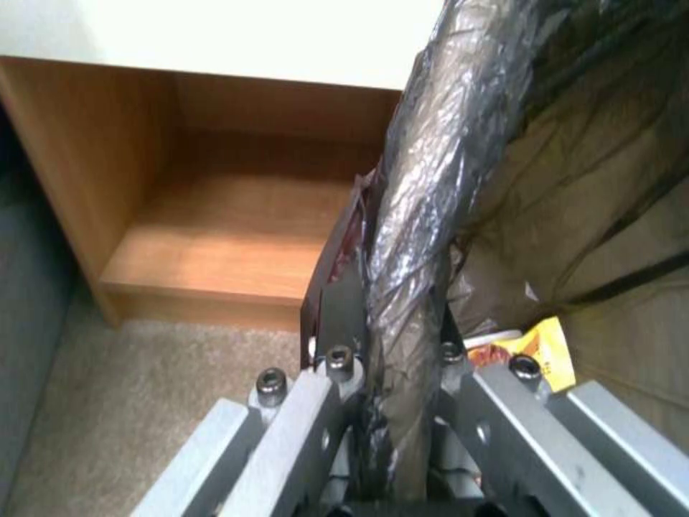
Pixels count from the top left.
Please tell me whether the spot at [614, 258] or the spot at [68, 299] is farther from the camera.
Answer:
the spot at [68, 299]
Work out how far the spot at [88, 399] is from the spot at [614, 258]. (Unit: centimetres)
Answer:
48.6 cm
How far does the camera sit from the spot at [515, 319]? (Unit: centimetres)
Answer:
28.7 cm
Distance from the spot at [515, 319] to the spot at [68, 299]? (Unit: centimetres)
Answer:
49.6 cm
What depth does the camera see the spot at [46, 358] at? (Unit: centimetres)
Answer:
37.6 cm
